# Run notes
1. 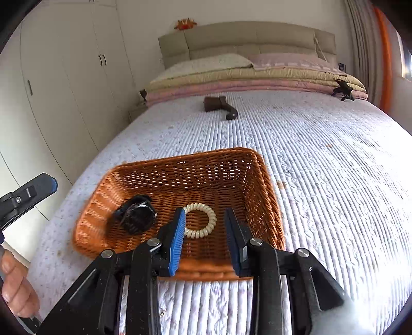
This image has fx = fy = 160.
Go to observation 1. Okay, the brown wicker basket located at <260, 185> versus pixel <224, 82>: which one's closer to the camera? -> The brown wicker basket located at <260, 185>.
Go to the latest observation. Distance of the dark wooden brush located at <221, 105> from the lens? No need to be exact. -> 62 cm.
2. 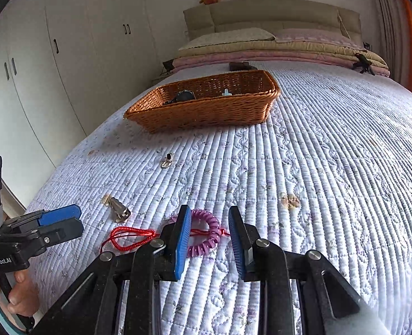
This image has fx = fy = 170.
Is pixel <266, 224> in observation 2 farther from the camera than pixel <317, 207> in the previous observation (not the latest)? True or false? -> False.
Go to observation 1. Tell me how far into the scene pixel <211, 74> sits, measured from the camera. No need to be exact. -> 87 cm.
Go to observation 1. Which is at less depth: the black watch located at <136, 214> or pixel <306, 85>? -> The black watch located at <136, 214>.
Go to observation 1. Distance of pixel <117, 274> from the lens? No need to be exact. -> 6 cm.
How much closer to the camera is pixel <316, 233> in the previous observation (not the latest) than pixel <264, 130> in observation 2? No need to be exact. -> 9 cm.
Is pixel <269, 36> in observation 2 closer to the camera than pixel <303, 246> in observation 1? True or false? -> False.
